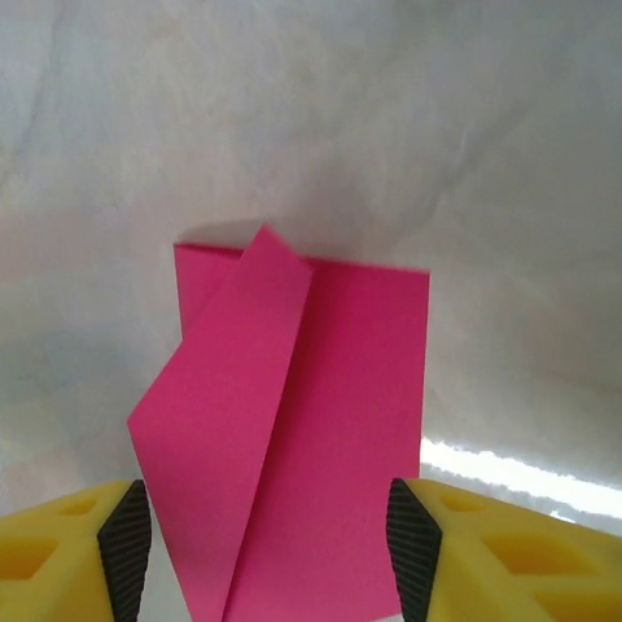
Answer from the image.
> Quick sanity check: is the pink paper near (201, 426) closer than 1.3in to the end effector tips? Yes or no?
no
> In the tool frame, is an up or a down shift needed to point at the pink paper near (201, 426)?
down
